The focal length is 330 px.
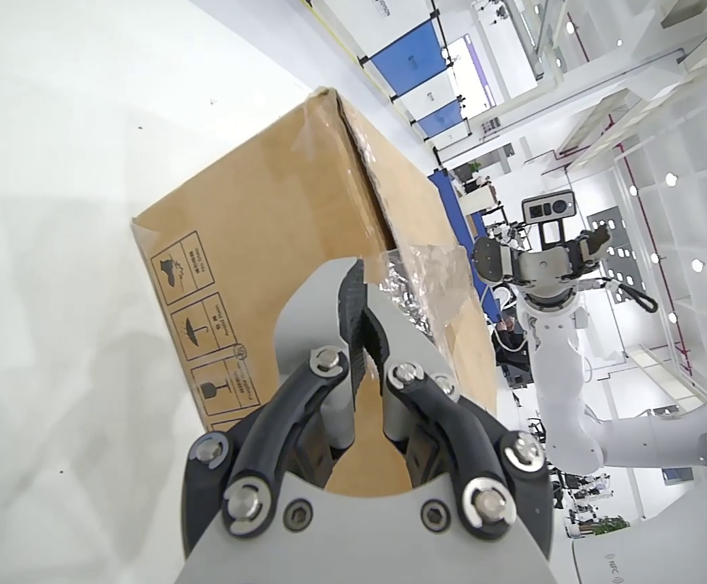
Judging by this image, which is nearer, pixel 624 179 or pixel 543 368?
pixel 543 368

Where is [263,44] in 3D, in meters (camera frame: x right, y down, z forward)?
(-0.583, -1.602, 2.059)

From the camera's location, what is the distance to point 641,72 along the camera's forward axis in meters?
4.50

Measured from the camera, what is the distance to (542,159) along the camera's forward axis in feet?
23.08

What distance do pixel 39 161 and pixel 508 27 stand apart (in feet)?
25.31

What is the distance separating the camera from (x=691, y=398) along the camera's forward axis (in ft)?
18.32

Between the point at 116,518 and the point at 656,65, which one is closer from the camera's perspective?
the point at 116,518

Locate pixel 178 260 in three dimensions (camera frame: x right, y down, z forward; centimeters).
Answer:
(-10.8, -1.9, 20.4)

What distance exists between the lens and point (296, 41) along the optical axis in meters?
2.59

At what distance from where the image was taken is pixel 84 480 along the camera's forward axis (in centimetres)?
15.5

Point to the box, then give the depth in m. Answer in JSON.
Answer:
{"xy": [269, 207], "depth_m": 0.173}

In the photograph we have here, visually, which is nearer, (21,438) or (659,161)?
(21,438)

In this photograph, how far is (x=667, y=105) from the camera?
4.91 m

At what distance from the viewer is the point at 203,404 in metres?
0.22

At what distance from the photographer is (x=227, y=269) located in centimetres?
19.0

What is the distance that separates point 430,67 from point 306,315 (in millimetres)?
5922

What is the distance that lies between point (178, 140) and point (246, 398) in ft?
0.75

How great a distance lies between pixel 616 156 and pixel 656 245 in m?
2.06
